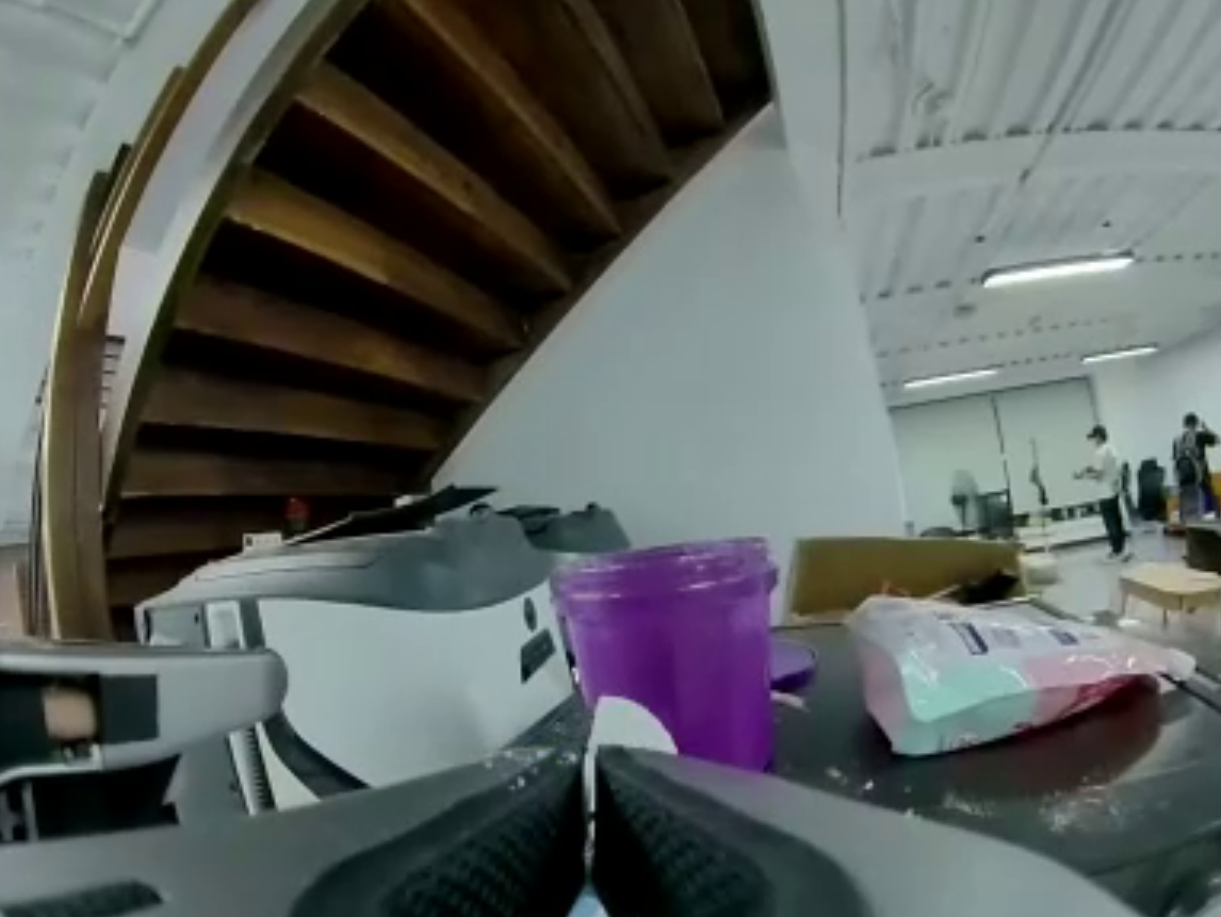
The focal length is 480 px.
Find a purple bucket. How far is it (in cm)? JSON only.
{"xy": [672, 621], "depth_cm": 29.2}
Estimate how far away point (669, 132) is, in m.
1.446
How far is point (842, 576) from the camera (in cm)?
104.9
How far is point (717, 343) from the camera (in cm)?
158.9
